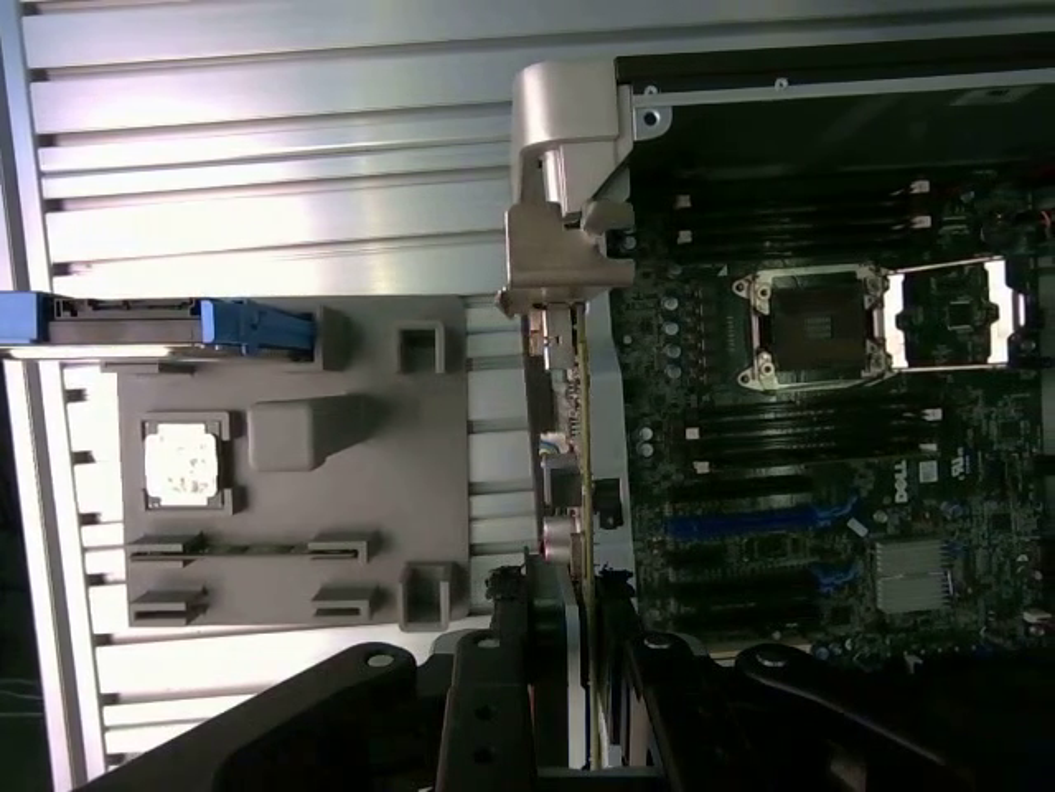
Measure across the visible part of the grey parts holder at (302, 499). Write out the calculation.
True size ≈ 21.7 cm
Edges: (123, 469), (468, 461)
Size in the image = sqrt((468 - 123)^2 + (469 - 461)^2) = 345 px
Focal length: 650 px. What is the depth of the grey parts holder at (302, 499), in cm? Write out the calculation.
Depth = focal length * true size / size in the image = 650 * 21.7 / 345 = 40.9 cm
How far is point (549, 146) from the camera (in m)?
0.247
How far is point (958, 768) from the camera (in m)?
0.075
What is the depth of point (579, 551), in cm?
14.9
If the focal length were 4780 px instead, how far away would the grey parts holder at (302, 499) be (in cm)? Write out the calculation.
Depth = focal length * true size / size in the image = 4780 * 21.7 / 345 = 300.7 cm
